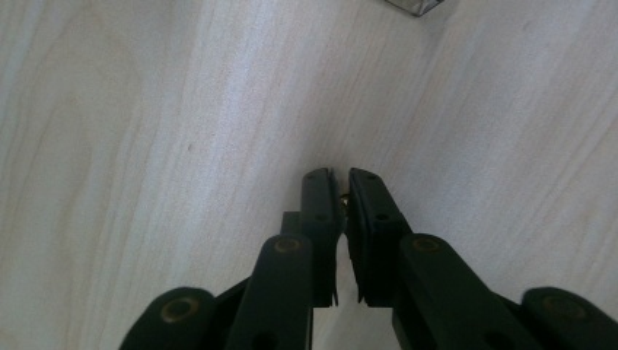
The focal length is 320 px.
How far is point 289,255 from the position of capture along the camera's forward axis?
0.220ft

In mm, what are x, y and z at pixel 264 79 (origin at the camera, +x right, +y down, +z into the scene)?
(-15, -31, 104)

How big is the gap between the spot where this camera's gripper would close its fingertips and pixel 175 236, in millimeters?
60

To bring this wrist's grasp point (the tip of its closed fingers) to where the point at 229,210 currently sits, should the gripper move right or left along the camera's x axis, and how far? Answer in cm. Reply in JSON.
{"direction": "left", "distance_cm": 3.8}

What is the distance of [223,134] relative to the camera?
0.351ft

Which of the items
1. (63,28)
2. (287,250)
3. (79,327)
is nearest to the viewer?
(287,250)

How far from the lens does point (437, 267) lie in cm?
6.3

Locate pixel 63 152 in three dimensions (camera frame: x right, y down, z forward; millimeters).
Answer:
(-84, -8, 107)

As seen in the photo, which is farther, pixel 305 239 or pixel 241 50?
pixel 241 50

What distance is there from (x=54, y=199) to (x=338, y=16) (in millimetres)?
115

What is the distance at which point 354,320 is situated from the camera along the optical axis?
0.407ft

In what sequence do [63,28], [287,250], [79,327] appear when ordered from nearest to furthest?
1. [287,250]
2. [63,28]
3. [79,327]

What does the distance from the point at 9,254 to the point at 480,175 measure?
172 millimetres

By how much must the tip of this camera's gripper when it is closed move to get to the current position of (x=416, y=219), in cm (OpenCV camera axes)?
(2.9, 0.9, 0.2)

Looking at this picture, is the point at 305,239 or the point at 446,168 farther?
the point at 446,168

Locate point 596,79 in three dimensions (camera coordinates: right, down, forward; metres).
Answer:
(0.097, -0.032, 0.106)

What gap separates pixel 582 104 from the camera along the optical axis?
0.108 metres

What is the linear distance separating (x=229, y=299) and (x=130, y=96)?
7.8cm

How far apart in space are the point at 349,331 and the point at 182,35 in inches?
4.84

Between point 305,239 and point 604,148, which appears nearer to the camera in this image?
point 305,239

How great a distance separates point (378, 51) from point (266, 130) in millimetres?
45

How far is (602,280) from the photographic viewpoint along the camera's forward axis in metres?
0.121

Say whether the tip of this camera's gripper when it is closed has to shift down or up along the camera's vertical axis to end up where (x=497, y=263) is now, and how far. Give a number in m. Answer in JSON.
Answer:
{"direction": "down", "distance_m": 0.026}

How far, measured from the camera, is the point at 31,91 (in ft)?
0.335

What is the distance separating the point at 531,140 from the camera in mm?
110

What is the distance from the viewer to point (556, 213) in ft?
0.380
